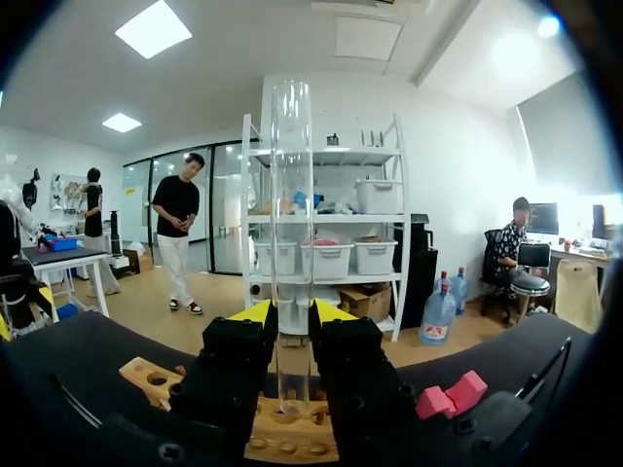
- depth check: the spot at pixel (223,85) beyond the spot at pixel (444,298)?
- yes
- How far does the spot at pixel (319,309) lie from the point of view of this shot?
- Depth: 0.09 metres.
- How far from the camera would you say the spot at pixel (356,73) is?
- It's roughly 1.67 metres from the lens.
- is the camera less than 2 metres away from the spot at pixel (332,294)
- yes
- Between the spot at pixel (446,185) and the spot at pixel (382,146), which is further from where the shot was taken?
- Farther: the spot at pixel (446,185)
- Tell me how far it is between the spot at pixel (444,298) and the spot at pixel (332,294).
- ~0.87 metres
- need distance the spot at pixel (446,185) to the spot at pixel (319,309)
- It comes to 2.17 metres.
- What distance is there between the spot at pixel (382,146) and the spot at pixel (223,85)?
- About 2.01 metres, straight-line.
